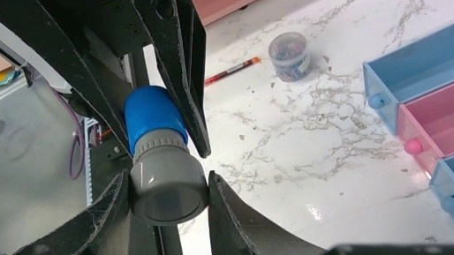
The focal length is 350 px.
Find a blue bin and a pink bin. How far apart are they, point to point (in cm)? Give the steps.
Blue bin: at (423, 66), depth ≈ 45.9 cm
Pink bin: at (429, 119), depth ≈ 42.9 cm
Offset in the image plane ≈ 7.4 cm
Depth offset = 45.9 - 42.9 = 3.0 cm
Distance = √(offset in the image plane² + depth offset²) = √(7.4² + 3.0²) = 8.0 cm
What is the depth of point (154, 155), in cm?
13.9
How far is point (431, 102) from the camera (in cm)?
39.8
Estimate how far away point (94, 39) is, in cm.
18.9
